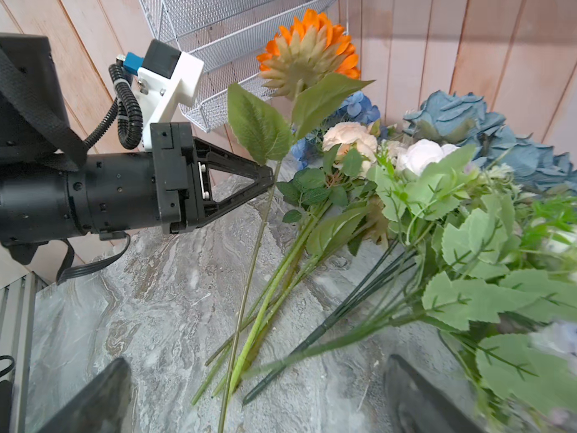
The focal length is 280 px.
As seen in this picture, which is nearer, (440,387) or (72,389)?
(440,387)

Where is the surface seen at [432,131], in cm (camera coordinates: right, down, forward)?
(16.4, -9.3, 34.8)

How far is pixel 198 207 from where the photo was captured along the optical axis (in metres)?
0.203

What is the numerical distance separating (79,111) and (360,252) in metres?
0.501

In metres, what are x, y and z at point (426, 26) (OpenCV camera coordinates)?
(0.222, -0.294, 0.488)

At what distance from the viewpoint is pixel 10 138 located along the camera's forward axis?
14.2 cm

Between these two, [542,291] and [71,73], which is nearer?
[542,291]

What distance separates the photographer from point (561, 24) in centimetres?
38.2

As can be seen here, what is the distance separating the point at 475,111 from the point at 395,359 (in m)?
0.311

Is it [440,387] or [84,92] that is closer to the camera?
[440,387]

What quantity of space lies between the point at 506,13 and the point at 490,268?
0.401 m

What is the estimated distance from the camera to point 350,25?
58.6 centimetres

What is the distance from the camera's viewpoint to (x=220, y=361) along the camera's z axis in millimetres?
311

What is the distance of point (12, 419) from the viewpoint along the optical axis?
0.960 feet

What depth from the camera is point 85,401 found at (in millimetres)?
67

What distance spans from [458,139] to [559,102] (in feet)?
0.632

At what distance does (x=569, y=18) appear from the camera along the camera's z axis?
1.233 feet

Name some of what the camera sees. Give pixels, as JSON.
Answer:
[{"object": "orange sunflower", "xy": [306, 49]}]
